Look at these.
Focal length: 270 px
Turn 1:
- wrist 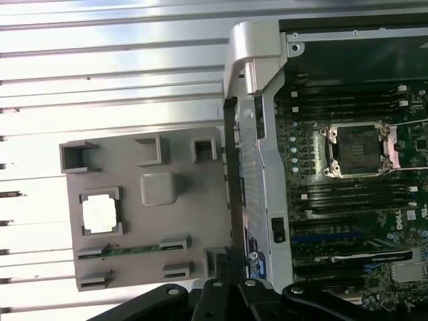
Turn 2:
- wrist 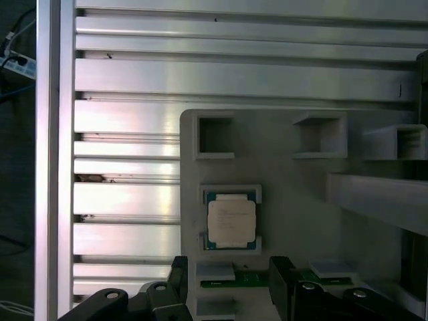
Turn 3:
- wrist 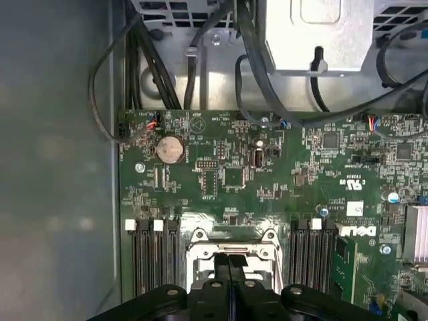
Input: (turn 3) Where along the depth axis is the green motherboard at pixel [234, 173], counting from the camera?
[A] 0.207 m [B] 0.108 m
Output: [A]
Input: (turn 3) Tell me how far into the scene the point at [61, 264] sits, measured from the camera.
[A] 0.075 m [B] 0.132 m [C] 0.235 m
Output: [B]
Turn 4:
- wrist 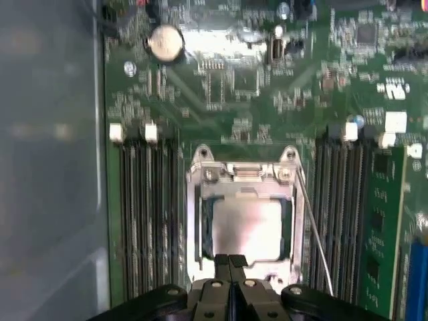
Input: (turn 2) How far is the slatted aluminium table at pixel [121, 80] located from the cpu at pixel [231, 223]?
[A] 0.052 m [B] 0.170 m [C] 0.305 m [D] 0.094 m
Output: [B]
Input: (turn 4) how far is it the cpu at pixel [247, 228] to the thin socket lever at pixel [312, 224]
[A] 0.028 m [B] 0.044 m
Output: [B]
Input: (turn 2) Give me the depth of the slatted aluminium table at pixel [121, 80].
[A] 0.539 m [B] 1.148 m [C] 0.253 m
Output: [C]
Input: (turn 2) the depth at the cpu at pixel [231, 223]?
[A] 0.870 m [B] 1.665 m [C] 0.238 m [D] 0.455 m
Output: [C]
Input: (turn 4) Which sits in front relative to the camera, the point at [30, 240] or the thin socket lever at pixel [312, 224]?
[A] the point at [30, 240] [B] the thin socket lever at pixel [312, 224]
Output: [A]
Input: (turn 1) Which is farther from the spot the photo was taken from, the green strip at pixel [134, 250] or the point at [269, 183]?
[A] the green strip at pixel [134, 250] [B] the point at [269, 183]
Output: [A]
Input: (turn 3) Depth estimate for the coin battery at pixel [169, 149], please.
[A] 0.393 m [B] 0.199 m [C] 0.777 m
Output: [B]
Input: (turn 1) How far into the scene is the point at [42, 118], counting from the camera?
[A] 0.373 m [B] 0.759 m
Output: [A]
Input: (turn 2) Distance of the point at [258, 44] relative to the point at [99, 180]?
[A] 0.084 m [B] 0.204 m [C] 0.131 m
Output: [B]
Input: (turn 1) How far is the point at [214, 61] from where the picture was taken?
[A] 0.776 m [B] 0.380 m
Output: [B]
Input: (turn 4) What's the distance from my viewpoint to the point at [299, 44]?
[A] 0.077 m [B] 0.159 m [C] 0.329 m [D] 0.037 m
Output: [B]
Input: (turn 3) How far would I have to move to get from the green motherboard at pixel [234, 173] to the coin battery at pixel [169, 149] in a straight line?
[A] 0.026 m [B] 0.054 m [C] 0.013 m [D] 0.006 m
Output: [B]
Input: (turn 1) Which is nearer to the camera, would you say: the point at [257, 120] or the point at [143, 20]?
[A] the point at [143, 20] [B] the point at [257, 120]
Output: [B]
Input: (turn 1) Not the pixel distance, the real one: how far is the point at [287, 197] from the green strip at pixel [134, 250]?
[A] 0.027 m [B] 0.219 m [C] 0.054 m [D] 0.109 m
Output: [B]
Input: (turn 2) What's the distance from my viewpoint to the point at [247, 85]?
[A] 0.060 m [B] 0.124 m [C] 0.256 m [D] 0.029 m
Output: [C]
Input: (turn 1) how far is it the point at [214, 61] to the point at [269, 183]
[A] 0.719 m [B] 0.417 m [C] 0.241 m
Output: [C]
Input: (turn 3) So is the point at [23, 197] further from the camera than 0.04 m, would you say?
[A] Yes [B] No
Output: [A]
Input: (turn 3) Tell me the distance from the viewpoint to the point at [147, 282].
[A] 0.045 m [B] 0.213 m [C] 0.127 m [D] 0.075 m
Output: [B]
